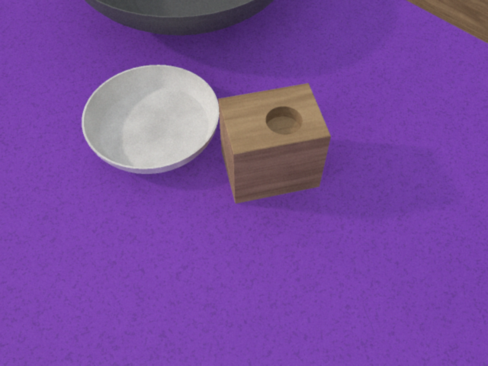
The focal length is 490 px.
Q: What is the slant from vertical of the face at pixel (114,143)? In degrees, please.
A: 90
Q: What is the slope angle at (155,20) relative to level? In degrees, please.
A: 84
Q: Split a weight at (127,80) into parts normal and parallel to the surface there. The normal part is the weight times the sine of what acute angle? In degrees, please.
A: 22
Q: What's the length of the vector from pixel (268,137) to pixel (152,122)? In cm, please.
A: 12
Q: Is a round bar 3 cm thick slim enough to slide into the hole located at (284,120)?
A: No
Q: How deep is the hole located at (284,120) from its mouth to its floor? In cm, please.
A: 1
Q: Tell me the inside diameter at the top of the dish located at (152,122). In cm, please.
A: 10
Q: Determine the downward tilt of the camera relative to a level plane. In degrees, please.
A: 57
